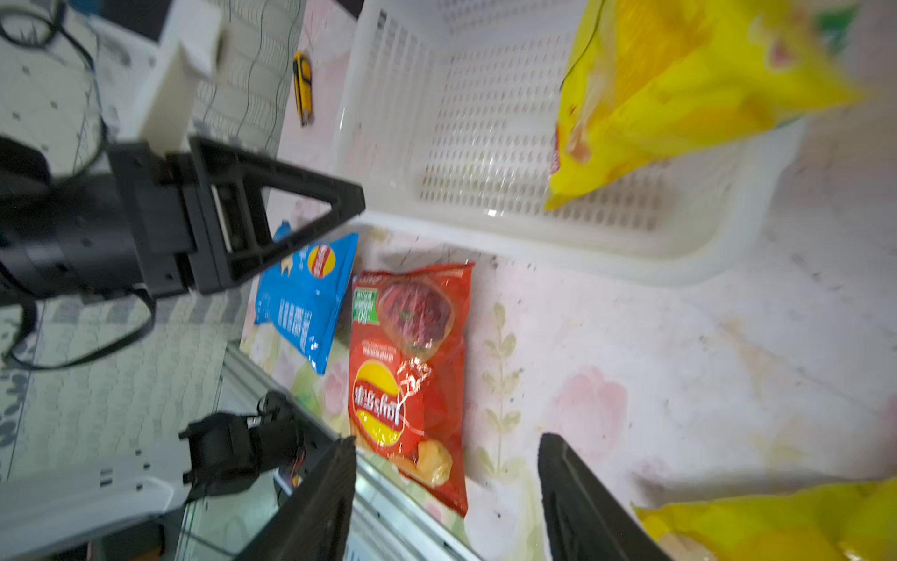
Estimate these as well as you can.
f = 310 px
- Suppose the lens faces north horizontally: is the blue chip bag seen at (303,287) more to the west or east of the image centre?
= west
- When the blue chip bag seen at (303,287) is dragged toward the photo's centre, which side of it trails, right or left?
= left
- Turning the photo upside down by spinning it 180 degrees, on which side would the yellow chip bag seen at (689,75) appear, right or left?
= left
